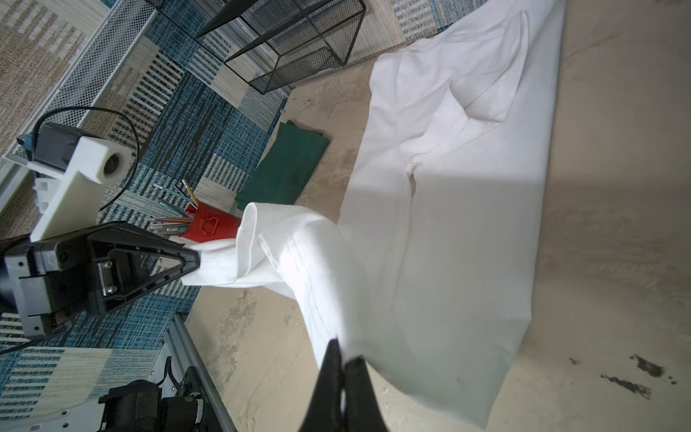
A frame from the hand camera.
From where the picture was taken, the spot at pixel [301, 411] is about 0.325 m away.
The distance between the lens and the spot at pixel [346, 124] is 0.506 m.
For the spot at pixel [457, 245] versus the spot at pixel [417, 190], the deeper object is the spot at pixel [417, 190].
